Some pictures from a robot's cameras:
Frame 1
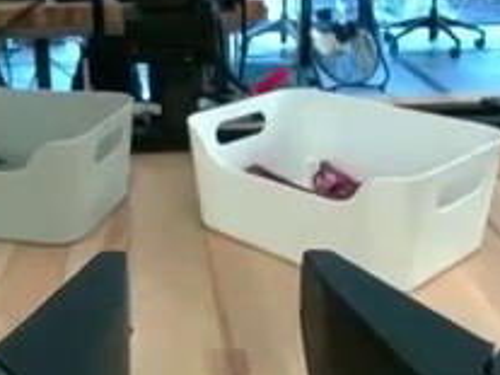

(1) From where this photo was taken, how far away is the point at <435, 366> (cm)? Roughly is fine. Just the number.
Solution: 8
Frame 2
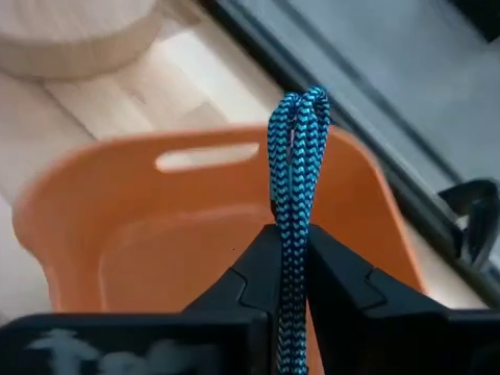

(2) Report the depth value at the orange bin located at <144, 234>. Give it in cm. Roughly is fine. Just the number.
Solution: 19
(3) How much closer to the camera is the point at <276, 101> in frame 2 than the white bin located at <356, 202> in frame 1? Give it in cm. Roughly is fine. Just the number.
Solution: 23
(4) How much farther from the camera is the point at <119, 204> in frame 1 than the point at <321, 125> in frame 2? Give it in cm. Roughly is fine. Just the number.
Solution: 53
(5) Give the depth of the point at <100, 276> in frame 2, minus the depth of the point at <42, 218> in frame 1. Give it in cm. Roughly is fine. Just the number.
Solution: -37
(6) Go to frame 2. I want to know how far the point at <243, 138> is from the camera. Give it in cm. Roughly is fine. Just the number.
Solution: 15
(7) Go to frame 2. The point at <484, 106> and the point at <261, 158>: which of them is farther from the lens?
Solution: point at <484, 106>
